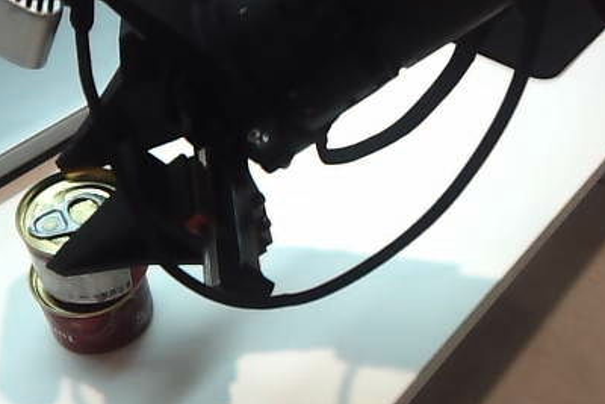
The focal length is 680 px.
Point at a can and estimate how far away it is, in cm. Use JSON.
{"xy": [102, 329], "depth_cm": 32.2}
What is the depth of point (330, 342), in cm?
34.5
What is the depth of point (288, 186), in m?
0.416
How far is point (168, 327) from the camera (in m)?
0.351
